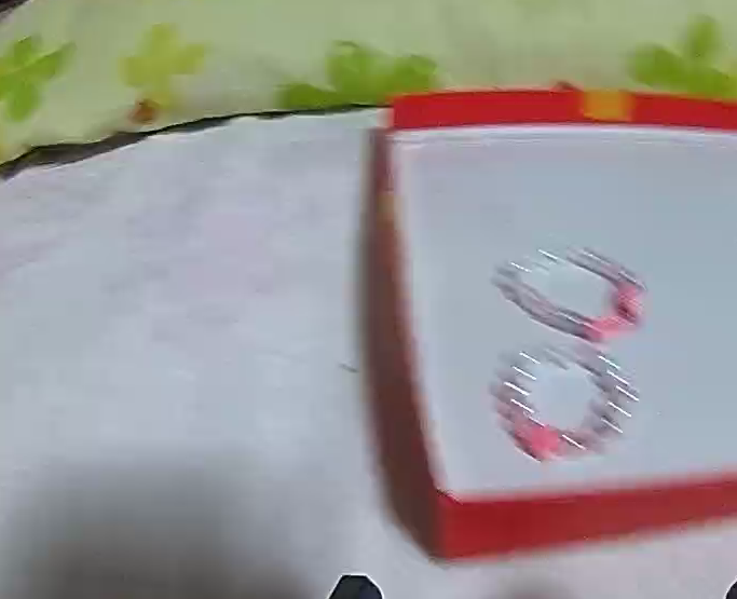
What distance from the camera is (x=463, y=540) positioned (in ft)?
0.550

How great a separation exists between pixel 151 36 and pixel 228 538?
0.343m

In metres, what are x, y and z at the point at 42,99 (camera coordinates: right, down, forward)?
(-0.234, -0.144, 0.411)

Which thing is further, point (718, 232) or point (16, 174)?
point (16, 174)

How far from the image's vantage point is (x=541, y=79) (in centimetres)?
41.6

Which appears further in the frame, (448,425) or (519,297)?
(519,297)

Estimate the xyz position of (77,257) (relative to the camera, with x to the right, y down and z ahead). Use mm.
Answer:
(-151, -26, 318)

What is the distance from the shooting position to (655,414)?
20.5 cm

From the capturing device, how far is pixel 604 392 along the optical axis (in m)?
0.214

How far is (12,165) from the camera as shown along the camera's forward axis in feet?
1.439

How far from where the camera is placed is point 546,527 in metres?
0.164

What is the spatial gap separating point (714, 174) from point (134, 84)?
364 mm

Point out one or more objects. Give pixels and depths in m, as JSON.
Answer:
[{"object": "pink-covered bed", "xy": [64, 346], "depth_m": 0.264}, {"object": "red box", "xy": [719, 502], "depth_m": 0.161}]

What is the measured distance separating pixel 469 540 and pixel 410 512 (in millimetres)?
28

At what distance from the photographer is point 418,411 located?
0.680ft

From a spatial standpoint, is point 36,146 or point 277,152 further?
point 36,146

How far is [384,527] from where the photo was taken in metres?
0.188

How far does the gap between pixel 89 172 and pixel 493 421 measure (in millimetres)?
324
